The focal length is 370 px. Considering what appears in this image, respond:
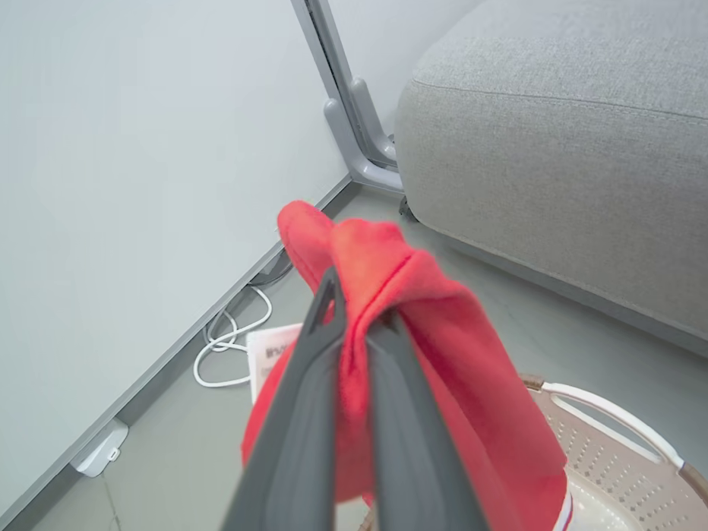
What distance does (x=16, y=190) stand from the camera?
44.0cm

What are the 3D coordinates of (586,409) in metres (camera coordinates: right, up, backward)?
(0.286, -0.177, -0.447)

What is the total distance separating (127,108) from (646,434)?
0.67m

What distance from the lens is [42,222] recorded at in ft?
1.55

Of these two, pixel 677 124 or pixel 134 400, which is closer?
pixel 677 124

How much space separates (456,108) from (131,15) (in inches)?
16.63

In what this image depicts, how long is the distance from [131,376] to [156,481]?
0.17 meters

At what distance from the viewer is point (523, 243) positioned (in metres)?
0.44

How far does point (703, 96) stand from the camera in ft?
0.84

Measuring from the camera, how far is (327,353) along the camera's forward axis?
71 mm

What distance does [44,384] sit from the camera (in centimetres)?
54.6

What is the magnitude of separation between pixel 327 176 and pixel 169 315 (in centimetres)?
40.0

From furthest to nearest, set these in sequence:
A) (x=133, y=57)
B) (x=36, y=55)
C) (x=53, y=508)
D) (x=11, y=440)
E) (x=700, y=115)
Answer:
1. (x=53, y=508)
2. (x=11, y=440)
3. (x=133, y=57)
4. (x=36, y=55)
5. (x=700, y=115)

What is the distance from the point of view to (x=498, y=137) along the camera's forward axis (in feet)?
1.23

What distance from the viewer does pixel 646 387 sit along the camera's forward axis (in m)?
0.45

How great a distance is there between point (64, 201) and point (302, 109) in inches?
15.76

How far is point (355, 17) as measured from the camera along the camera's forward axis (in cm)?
66.8

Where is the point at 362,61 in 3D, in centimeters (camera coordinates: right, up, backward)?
(2.0, 40.8, -72.0)

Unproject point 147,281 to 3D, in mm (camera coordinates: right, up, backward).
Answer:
(-328, -25, -597)

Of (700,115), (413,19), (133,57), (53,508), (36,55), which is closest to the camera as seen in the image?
(700,115)

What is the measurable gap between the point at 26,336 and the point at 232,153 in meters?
0.39

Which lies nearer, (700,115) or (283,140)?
(700,115)

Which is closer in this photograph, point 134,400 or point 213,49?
point 213,49
